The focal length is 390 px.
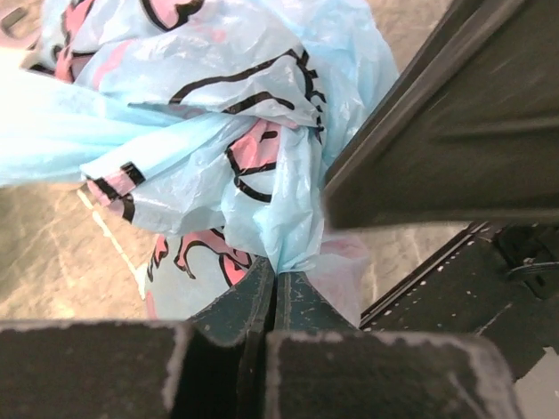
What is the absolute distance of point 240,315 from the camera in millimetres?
83

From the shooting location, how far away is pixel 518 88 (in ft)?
0.278

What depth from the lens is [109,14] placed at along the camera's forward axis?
11.4cm

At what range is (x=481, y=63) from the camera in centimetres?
8.5

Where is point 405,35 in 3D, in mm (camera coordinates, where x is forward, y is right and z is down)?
(371, 124, -172)

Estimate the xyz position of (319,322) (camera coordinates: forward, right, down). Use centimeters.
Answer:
(7.9, 0.8, 2.3)

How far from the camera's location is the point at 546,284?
1.066 ft

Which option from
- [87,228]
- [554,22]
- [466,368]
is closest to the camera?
[466,368]

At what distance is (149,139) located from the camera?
110 millimetres

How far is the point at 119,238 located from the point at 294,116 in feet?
0.785

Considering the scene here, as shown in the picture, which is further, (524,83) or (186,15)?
(186,15)

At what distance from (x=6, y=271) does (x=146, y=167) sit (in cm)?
25.1

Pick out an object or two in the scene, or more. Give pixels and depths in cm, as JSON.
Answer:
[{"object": "bag", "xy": [215, 102], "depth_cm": 10.1}]

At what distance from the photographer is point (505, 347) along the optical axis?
31.3 centimetres

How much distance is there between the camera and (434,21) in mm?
378

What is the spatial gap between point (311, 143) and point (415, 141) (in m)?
0.031

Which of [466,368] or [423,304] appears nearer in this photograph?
[466,368]

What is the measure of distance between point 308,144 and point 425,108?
3.4cm
